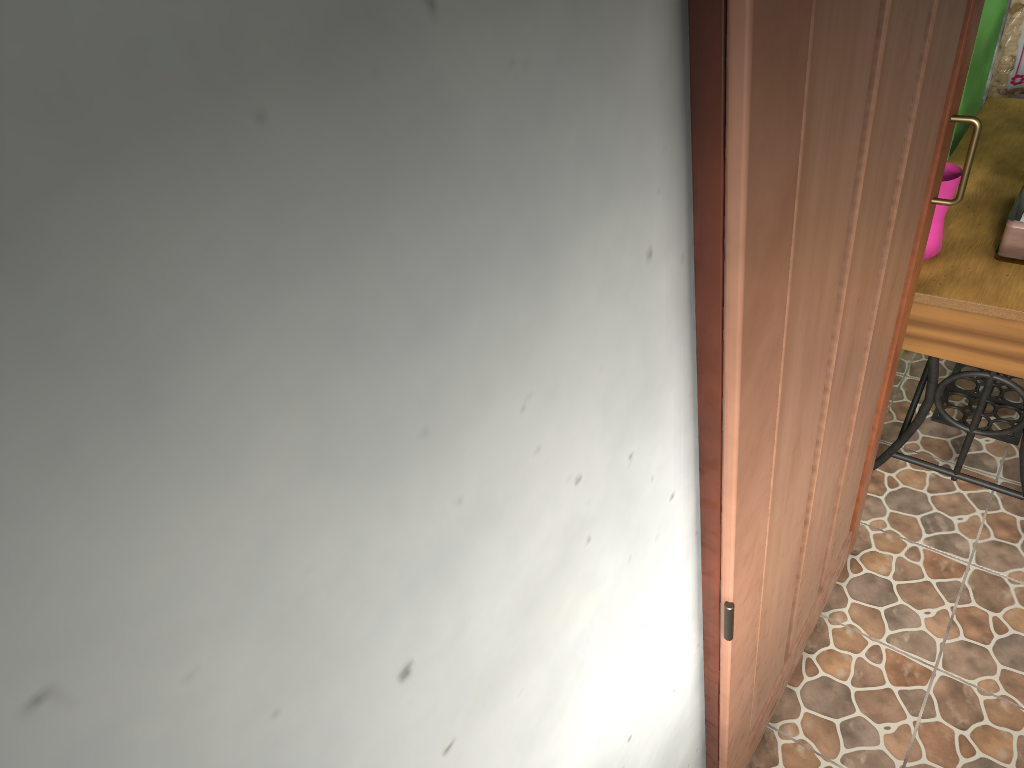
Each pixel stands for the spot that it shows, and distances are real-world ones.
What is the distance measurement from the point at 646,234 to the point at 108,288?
338 mm

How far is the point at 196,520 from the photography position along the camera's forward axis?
9.86 inches

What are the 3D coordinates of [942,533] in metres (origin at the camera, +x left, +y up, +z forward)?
(-1.096, -0.381, 1.694)

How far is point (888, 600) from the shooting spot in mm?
1596

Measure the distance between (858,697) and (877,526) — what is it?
0.470 m

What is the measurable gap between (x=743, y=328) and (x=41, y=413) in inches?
18.49

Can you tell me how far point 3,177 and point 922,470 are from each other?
211.5cm

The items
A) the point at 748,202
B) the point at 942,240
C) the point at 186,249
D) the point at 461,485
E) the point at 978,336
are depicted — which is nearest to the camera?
the point at 186,249

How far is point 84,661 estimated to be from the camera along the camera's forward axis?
0.764 ft

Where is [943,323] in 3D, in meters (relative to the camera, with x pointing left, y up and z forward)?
(-0.832, 0.117, 1.282)

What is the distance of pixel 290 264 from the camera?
24.9 centimetres

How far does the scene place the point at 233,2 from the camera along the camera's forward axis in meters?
0.206

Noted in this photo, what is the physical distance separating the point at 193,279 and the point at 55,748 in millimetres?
173

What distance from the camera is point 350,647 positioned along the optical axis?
0.343 meters

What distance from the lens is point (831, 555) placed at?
1.438 meters

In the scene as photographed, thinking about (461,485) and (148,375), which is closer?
(148,375)

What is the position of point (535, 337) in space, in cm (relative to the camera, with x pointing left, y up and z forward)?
(-1.4, 2.7, 38.8)

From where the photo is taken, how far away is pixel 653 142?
1.392 ft

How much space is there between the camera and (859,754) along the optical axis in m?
1.376

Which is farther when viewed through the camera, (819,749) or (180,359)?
(819,749)

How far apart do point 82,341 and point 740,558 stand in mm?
721

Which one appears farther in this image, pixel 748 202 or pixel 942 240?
pixel 942 240

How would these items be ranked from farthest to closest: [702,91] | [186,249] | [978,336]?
[978,336] → [702,91] → [186,249]
